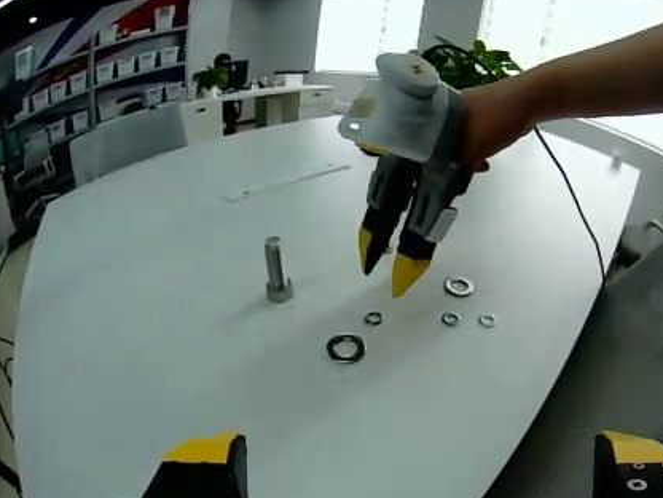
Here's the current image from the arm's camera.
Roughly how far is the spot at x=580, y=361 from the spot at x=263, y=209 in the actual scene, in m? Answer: 0.511 metres.
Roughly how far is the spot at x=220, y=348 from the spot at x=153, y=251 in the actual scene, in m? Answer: 0.253 metres.
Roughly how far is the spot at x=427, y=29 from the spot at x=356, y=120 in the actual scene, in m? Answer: 3.242 metres.
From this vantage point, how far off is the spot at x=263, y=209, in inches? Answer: 22.3 inches.
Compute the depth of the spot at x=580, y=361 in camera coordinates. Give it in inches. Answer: 10.5 inches.
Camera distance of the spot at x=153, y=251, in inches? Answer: 18.4 inches.
